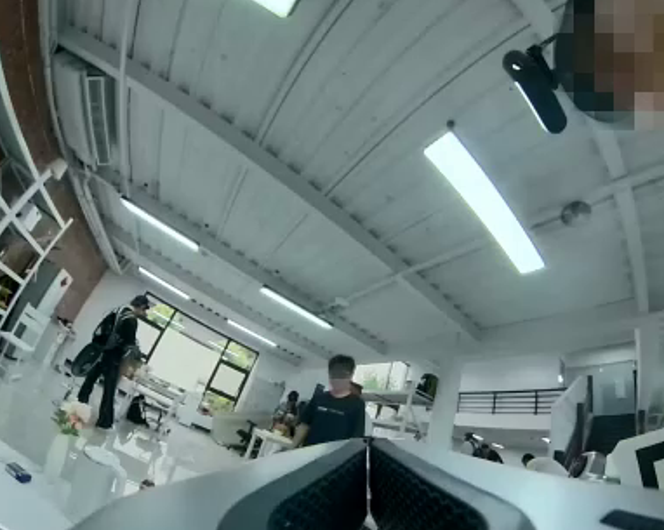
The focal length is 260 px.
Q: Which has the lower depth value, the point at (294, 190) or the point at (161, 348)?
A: The point at (294, 190).
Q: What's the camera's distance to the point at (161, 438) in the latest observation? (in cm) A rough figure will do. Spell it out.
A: Three hundred forty-five centimetres.
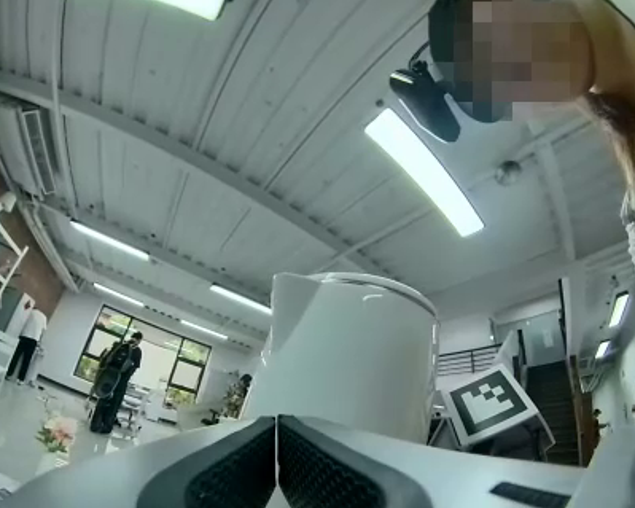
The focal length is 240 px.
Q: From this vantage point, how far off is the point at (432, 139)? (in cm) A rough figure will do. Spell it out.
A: One hundred eighty-one centimetres.
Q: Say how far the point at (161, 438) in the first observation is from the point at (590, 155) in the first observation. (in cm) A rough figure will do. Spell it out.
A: Six hundred thirty-four centimetres.
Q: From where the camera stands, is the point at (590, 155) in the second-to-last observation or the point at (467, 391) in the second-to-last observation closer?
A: The point at (590, 155) in the second-to-last observation.
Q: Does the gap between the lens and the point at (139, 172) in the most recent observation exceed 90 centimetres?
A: Yep.
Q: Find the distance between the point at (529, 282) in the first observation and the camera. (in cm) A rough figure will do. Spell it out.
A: Two hundred twenty-nine centimetres.
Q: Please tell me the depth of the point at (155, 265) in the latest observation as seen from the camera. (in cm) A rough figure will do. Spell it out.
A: Three hundred seventy-three centimetres.
